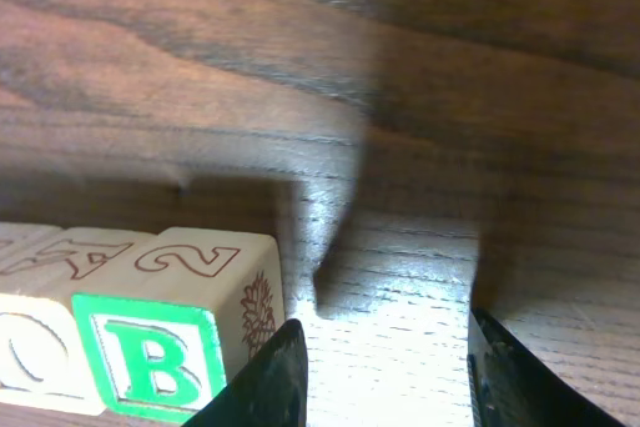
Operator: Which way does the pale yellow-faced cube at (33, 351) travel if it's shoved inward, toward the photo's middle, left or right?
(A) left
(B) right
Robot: (B) right
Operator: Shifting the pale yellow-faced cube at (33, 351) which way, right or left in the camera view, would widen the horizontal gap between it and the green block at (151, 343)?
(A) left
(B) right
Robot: (A) left
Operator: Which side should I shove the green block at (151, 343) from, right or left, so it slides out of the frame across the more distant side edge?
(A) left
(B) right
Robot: (A) left
